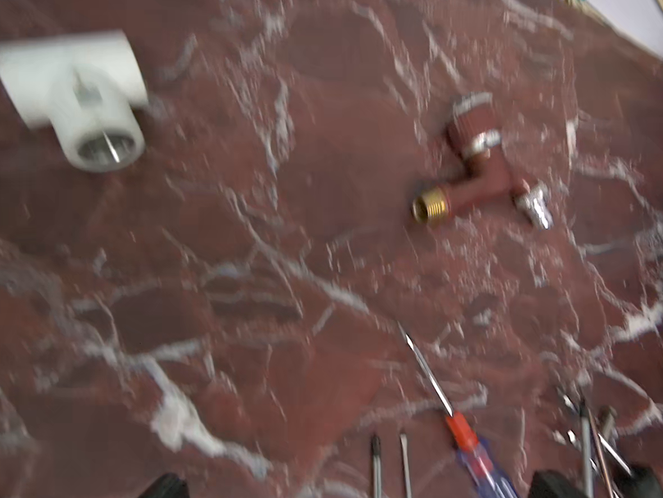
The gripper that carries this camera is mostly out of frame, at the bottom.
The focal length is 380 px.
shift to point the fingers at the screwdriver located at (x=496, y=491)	Right by 8.6 centimeters, then down by 13.2 centimeters.
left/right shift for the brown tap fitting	Right by 8.5 centimeters.
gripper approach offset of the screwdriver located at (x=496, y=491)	9.0 centimeters.
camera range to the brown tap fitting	27.7 centimeters.
